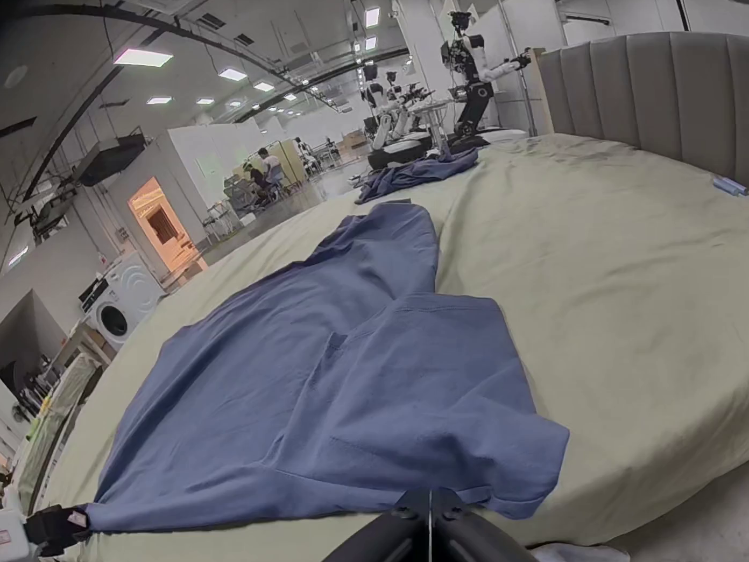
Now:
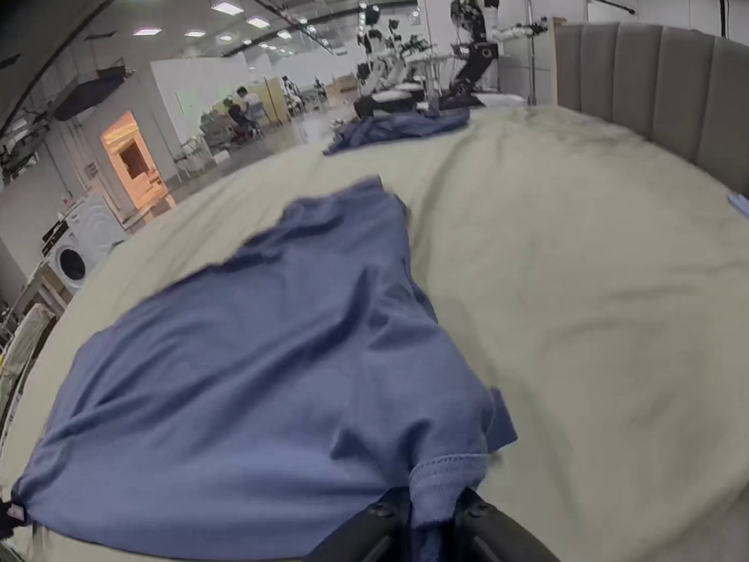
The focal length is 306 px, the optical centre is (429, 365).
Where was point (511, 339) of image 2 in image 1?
[534, 311]
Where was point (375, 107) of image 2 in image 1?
[388, 159]
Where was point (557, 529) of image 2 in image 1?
[590, 430]
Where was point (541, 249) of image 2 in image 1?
[550, 249]
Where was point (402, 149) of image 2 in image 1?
[425, 191]
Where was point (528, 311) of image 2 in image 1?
[545, 292]
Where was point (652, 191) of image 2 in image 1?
[643, 189]
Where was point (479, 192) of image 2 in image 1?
[496, 216]
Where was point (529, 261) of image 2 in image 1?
[542, 258]
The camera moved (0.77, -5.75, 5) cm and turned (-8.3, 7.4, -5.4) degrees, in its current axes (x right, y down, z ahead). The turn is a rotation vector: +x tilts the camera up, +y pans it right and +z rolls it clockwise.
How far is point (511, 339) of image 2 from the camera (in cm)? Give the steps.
Same point in image 1: (534, 311)
Lens distortion: small
Without the rotation = (534, 311) rotated by (8.3, -7.4, 5.4) degrees = (501, 275)
Shift in y = 275 − 339 = -64 px
Pixels from centre = 275 − 365 = -90 px
Depth = (focal length × move down − pixels from centre × move ahead) ÷ shift = (306 × (-5.75) − (-90) × 5) ÷ (-64) = (-1759.5 − (-450)) ÷ (-64) = -1309.5 ÷ (-64) = 20.5 cm
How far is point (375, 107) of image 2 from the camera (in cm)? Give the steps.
Same point in image 1: (388, 159)
Lens distortion: too large to triangulate
Depth by eye ≈ 278.8 cm
